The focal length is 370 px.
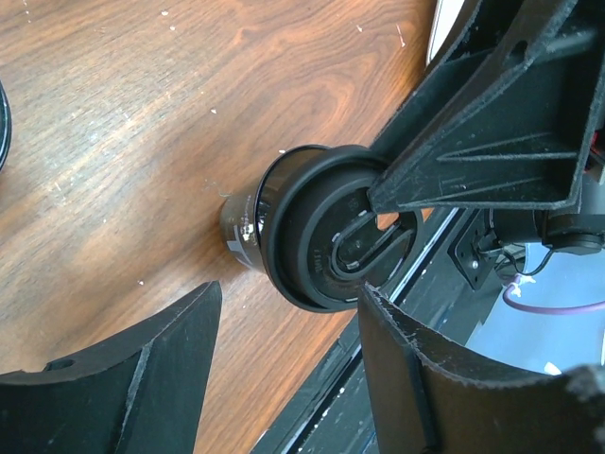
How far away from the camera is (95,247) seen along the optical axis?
9.20 inches

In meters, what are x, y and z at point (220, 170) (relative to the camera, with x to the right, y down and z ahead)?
(-0.067, -0.046, 0.283)

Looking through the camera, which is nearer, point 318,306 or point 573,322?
point 318,306

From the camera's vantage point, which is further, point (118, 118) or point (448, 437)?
point (118, 118)

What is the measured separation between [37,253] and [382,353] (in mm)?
215

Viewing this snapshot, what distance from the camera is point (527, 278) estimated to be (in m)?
0.513

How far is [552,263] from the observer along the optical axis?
22.41 inches

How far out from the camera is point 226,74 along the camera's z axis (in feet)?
0.943

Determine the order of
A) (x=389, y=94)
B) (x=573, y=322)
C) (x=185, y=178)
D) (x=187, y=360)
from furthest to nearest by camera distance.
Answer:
(x=573, y=322)
(x=389, y=94)
(x=185, y=178)
(x=187, y=360)

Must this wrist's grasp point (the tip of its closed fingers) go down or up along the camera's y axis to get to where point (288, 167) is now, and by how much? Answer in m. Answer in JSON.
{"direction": "up", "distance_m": 0.057}

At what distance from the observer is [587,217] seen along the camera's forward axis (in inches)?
14.09

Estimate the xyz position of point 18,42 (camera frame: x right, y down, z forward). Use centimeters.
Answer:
(-17.2, -11.1, 21.6)

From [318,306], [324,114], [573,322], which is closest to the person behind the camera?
[318,306]

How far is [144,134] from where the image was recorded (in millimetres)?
253

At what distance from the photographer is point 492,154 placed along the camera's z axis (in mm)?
149

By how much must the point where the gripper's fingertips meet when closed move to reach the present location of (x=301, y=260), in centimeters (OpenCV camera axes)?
(0.5, -1.1, 1.8)

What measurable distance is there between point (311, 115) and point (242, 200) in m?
0.133

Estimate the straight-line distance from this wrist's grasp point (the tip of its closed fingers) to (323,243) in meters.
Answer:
0.032

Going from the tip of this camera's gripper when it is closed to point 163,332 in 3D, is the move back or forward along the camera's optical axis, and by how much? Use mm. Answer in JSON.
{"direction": "back", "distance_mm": 55}

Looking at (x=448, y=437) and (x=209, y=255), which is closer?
(x=448, y=437)

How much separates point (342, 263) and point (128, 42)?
0.213 m

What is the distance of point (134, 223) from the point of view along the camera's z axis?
0.247 m

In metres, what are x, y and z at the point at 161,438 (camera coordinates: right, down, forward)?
(-0.035, 0.050, 0.087)

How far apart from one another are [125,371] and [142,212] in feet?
0.660

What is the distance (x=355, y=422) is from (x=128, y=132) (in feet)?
1.024

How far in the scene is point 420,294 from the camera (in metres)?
0.402

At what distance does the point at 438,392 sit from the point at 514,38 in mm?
118
